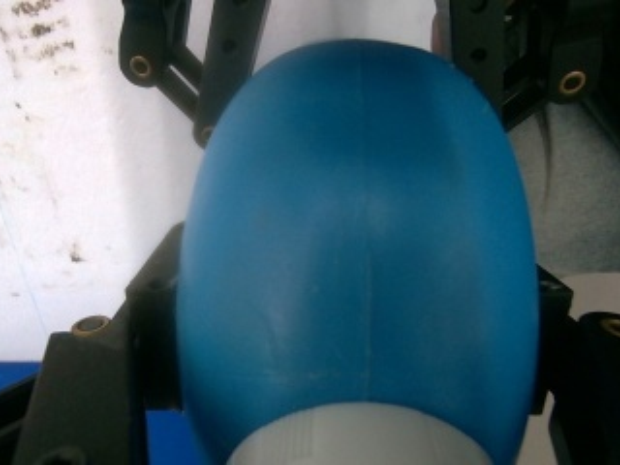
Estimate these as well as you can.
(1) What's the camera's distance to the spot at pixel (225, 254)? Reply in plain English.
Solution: Roughly 6.6 cm from the viewpoint.
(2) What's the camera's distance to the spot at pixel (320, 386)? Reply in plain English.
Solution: Roughly 6.0 cm from the viewpoint.
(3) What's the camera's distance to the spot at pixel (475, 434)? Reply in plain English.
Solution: Roughly 6.2 cm from the viewpoint.
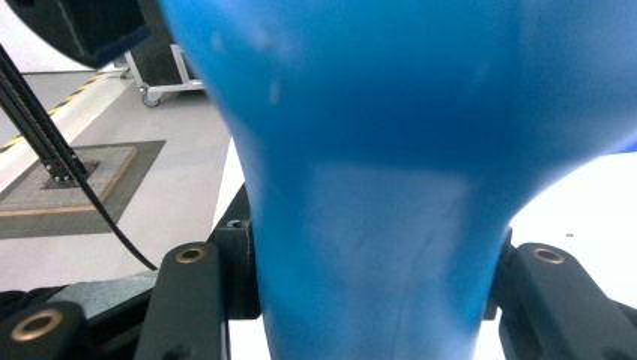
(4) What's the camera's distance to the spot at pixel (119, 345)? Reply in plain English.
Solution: Roughly 6.1 cm from the viewpoint.
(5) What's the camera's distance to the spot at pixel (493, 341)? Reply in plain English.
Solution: Roughly 17.3 cm from the viewpoint.
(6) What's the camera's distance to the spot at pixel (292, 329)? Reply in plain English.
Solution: Roughly 7.6 cm from the viewpoint.
